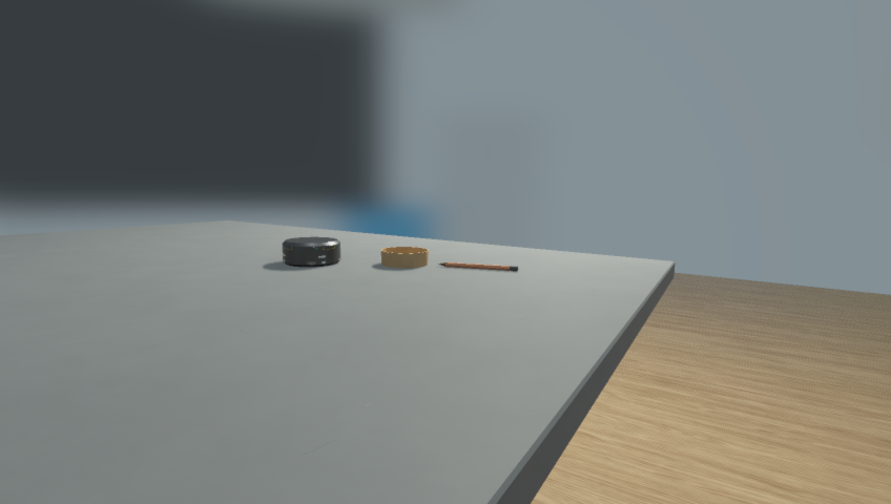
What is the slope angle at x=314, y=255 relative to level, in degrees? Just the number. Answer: 90
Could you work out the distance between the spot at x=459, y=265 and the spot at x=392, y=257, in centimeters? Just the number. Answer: 10
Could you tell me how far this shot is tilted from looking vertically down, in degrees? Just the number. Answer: 82
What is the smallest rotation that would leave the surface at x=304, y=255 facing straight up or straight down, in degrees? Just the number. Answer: 90
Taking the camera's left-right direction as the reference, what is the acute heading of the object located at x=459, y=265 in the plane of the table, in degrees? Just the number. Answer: 14
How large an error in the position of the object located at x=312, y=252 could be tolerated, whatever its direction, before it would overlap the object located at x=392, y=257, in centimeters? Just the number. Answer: 6
